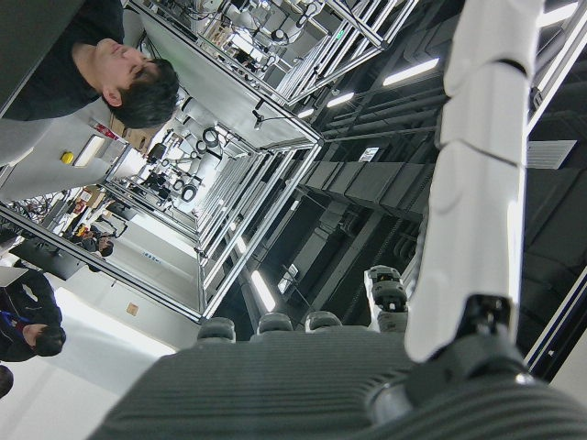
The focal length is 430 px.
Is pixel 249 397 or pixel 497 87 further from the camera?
pixel 497 87

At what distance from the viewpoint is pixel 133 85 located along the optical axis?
1.080 meters

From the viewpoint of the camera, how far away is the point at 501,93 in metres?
0.206

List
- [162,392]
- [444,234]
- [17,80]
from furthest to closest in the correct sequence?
[17,80], [444,234], [162,392]

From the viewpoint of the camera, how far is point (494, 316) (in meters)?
0.179

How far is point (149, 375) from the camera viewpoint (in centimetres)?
18.5

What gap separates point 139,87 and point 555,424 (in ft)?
3.743

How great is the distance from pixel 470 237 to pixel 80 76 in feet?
3.792

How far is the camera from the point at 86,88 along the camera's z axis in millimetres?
1112

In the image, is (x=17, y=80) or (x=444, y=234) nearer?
(x=444, y=234)

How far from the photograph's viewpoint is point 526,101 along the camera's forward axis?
0.695 feet

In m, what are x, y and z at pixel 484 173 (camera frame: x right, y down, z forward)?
(0.087, -0.023, 0.194)

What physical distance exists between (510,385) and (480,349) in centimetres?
2.0

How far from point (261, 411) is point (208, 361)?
0.036m

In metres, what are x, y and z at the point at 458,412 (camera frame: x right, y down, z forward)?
(0.055, 0.065, 0.144)

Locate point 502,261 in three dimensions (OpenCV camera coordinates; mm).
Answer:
(89, 17, 183)

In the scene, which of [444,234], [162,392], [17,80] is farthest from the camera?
[17,80]

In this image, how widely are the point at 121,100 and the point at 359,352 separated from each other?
1.079m

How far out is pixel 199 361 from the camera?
0.630 ft

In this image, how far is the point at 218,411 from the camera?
0.169 metres

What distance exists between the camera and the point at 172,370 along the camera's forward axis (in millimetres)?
186

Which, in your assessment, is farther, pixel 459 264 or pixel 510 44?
pixel 510 44
